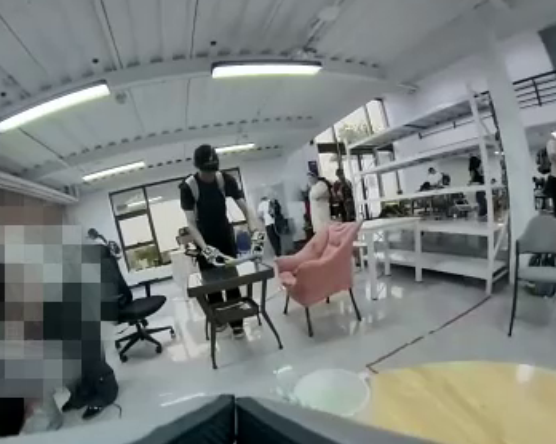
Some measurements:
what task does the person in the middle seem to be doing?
Handling something at a small dark table
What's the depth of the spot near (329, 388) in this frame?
~0.8 feet
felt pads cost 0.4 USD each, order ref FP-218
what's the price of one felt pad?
One felt pad costs 0.4 USD.
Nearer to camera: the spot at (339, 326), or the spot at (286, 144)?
the spot at (339, 326)
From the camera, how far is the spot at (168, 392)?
~4.2 feet
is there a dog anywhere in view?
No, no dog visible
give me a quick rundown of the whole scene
A bright indoor workspace with a glossy pale floor, strip lights and white shelving on the right. A person in dark clothes, a cap and gloves stands at a small dark table next to a pink armchair, with more people in the background. A yellow rounded surface is close to the camera, and part of the left side is pixelated.
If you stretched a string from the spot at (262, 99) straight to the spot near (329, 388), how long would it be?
~14.3 feet
